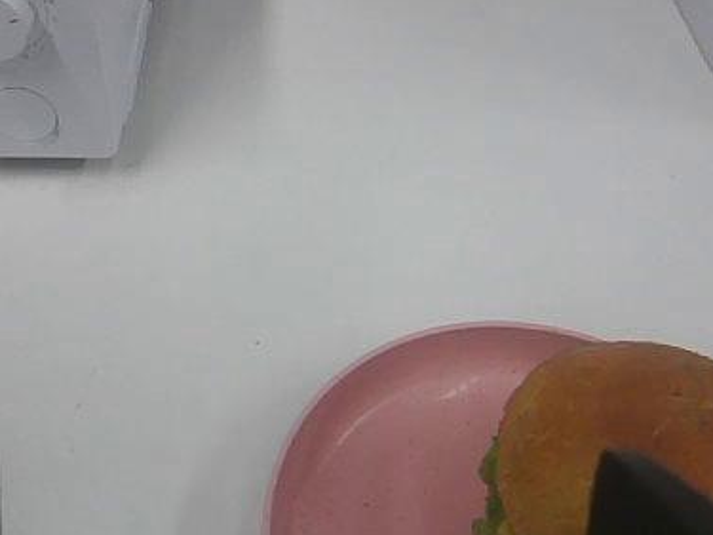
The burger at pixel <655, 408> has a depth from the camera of three hundred five millimetres.
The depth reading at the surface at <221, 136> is five hundred fifty-three millimetres.
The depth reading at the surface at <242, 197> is five hundred sixteen millimetres.
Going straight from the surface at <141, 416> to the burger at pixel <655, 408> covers two hundred eighteen millimetres.
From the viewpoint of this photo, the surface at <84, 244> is four hundred eighty-five millimetres away.
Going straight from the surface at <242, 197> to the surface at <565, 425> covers two hundred fifty-six millimetres.
